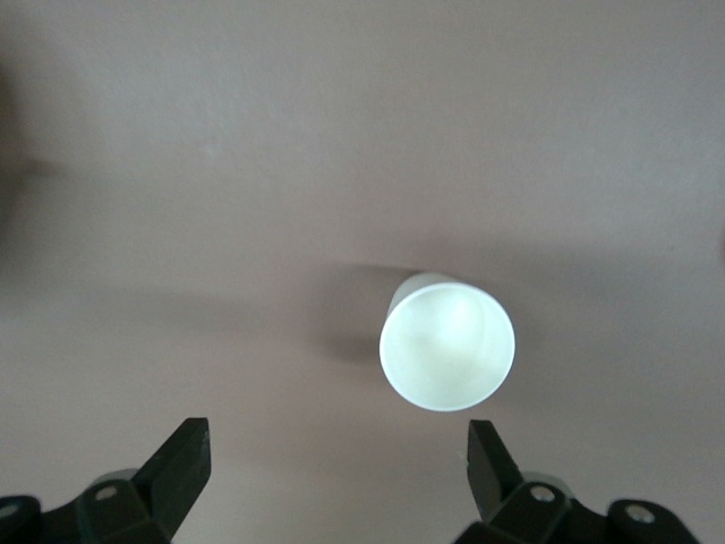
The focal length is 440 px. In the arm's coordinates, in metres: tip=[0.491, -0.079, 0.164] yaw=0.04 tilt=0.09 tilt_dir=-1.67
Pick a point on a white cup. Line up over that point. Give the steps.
White cup: pixel (446, 339)
Spot straight below the gripper: (355, 318)
Offset right in the image: about 0.066 m
Offset up in the image: about -0.011 m
Image right, in the arm's axes = (cos(yaw), sin(yaw)) = (cos(0.04), sin(0.04)) = (0.999, 0.040)
Image up, in the arm's axes = (-sin(yaw), cos(yaw)) = (-0.040, 0.999)
Move = offset right * image right + offset up * image up = 0.066 * (0.999, 0.040) + (-0.011) * (-0.040, 0.999) = (0.066, -0.008) m
Target = tip + move = (0.491, -0.079) + (0.066, -0.008) = (0.557, -0.087) m
Length of the move = sqrt(0.066^2 + (-0.008)^2) = 0.066 m
Lined up already (within 0.02 m)? 0.066 >= 0.02, so no
